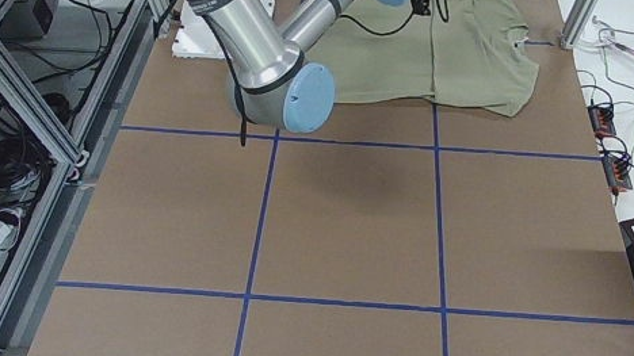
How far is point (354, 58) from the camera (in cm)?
141.3
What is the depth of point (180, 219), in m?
1.122
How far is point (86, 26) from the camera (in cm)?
254.2
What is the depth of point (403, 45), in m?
1.449
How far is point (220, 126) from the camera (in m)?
1.272
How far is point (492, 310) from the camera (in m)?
1.005
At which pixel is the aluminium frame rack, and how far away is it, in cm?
(11, 131), 209.7 cm
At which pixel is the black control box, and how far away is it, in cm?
(31, 12), 238.9 cm
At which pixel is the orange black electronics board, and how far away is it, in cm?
(602, 119), 137.4 cm
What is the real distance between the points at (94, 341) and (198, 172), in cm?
41.5
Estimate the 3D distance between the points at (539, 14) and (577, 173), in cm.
58.6
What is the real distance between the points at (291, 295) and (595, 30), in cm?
131.9
